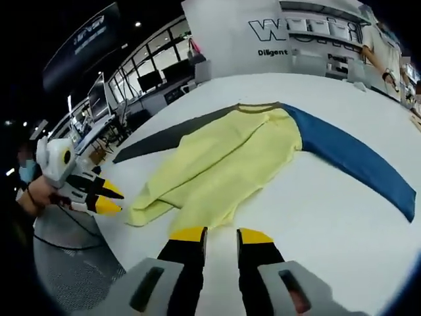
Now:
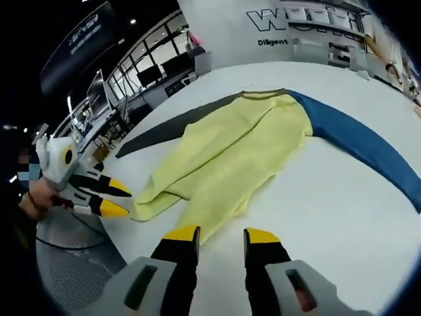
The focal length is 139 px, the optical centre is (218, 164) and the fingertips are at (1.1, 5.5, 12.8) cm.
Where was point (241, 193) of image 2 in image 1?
[228, 204]
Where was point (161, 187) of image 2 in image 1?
[156, 195]
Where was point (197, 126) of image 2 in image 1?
[191, 137]
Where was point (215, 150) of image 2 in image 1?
[208, 161]
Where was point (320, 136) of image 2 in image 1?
[309, 151]
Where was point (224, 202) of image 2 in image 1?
[213, 211]
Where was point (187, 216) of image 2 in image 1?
[178, 224]
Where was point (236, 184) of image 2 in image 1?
[225, 194]
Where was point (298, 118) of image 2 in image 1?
[289, 132]
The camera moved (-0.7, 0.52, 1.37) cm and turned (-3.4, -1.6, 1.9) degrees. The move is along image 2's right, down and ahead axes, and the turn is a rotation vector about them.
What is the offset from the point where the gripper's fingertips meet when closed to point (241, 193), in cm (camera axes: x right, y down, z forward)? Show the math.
In image 1: (228, 204)
Lens distortion: small
With the camera's turn undone = (228, 204) rotated by (3.4, 1.6, -1.9) degrees = (233, 195)
Disparity in x = 233 - 241 = -8 px, too small to triangulate
Estimated depth: about 15.4 cm
Right of the camera = (x - centre x) * depth / focal length = (241 - 218) * 15.4 / 139 = 2.5 cm
Down from the camera = (y - centre y) * depth / focal length = (193 - 164) * 15.4 / 139 = 3.2 cm
From the fingertips = (right, down, depth) - fingertips = (2.5, 3.2, 15.4) - (1.1, 5.5, 12.8) = (1.4, -2.3, 2.6) cm
Between the fingers? no
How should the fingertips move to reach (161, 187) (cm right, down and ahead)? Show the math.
In image 1: (156, 195)
Lens distortion: small
With the camera's turn undone = (156, 195) rotated by (3.4, 1.6, -1.9) degrees = (162, 188)
Disparity in x = 162 - 161 = 1 px, too small to triangulate
Estimated depth: about 20.2 cm
Right of the camera: about -8.9 cm
Down from the camera: about 3.5 cm
From the fingertips = (right, down, depth) - fingertips = (-8.9, 3.5, 20.2) - (1.1, 5.5, 12.8) = (-10.0, -2.0, 7.4) cm
Between the fingers? no
